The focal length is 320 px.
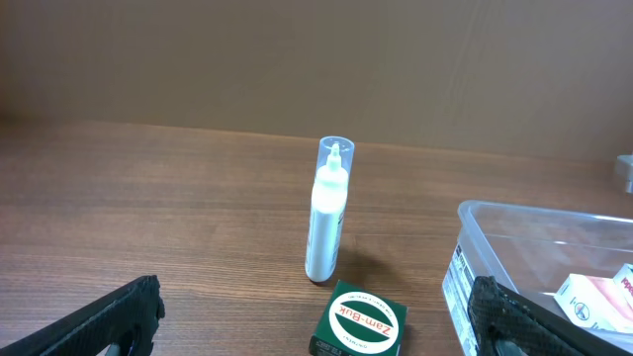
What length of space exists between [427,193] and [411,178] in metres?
0.04

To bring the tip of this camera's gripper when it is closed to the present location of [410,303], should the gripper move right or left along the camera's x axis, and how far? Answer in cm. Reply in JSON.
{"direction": "right", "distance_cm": 9.2}

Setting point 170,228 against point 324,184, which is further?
point 170,228

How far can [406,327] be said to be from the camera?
0.28m

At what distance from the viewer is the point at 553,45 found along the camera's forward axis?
21.76 inches

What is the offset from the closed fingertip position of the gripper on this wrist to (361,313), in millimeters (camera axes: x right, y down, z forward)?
(37, 77, 168)

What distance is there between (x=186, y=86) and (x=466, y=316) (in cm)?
55.6

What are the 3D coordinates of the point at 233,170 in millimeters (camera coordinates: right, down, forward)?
(-128, -13, 494)

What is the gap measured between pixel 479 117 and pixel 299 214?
427mm

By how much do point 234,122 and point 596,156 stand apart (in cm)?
75.2

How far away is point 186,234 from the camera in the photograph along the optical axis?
14.20 inches

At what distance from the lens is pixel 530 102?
60.5 centimetres

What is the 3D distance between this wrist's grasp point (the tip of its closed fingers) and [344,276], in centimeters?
24.7

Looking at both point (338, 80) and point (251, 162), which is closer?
point (251, 162)

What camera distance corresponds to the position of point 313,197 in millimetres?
280

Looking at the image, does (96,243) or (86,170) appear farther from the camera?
(86,170)

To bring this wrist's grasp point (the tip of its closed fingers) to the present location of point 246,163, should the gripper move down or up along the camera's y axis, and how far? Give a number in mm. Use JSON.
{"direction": "up", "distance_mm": 59}

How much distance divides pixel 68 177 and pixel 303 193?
321mm

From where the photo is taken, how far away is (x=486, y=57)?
0.56 meters

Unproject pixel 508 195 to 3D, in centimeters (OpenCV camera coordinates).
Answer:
(30.9, 2.6, 51.4)

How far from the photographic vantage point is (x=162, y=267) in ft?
1.04

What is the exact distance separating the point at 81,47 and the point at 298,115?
0.39 metres

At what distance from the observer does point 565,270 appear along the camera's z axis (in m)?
0.32

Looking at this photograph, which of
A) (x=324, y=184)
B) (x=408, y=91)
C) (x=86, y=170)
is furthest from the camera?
(x=408, y=91)

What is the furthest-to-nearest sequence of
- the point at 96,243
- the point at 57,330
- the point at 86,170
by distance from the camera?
the point at 86,170, the point at 96,243, the point at 57,330

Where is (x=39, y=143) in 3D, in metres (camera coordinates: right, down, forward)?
(-0.444, -0.056, 0.507)

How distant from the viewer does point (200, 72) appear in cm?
56.7
